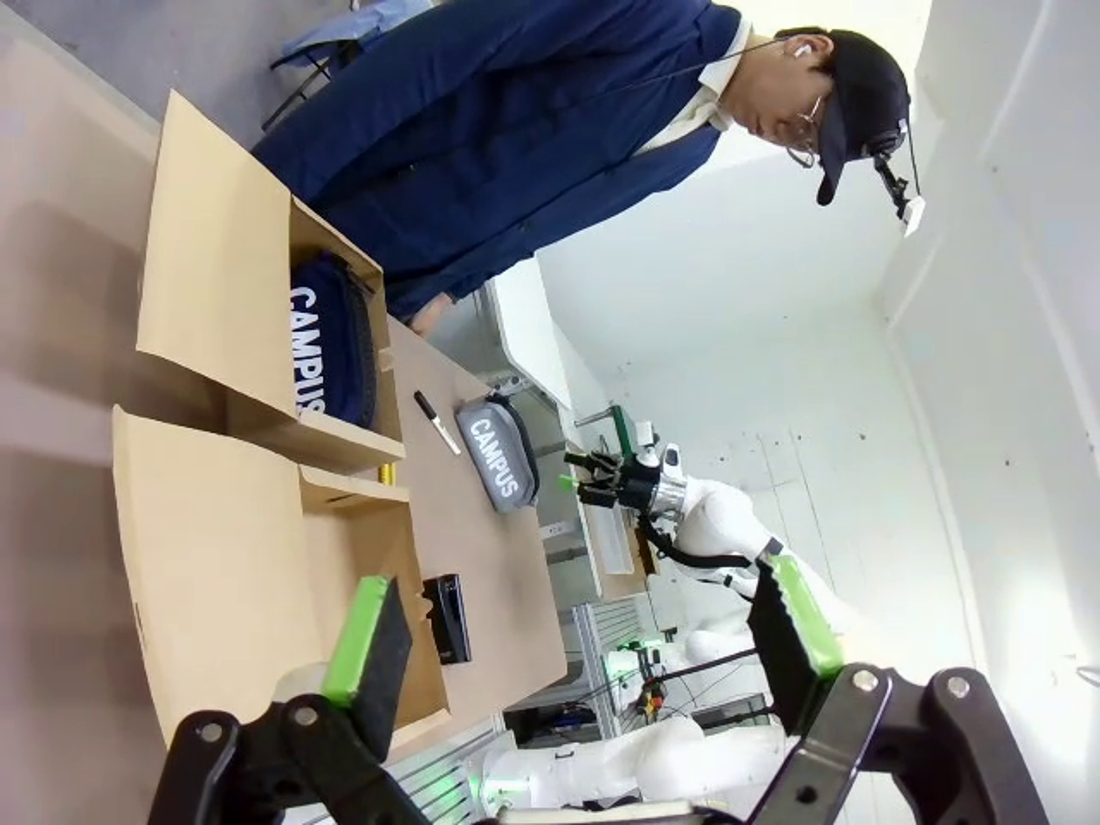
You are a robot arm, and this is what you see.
### Tell me how wide the grey case is.
About 10.2 centimetres.

### Which is at less depth: the grey case or the box near (231, 231)?
The box.

